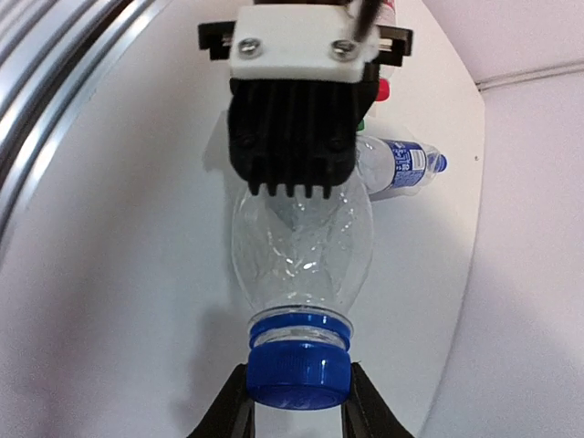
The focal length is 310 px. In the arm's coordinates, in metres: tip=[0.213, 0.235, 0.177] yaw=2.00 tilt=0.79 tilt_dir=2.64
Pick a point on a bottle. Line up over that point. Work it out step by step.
Bottle: at (298, 350)
Where the gripper would land: (297, 378)
Gap right in the image ≈ -0.008 m
Gap up in the image ≈ 0.016 m
Image right, in the arm's axes = (cos(yaw), sin(yaw)) = (cos(2.00), sin(2.00)) = (-0.416, 0.909)
Image up, in the arm's axes = (-sin(yaw), cos(yaw)) = (-0.909, -0.416)
Move = gap right × image right + gap up × image up = -0.008 × (-0.416, 0.909) + 0.016 × (-0.909, -0.416) = (-0.011, -0.014) m
Target = tip + move = (0.213, 0.235) + (-0.011, -0.014) = (0.202, 0.221) m
Distance to move = √((-0.011)² + (-0.014)²) = 0.018 m
Lined up to begin with (within 0.02 m)? 0.018 < 0.02, so yes
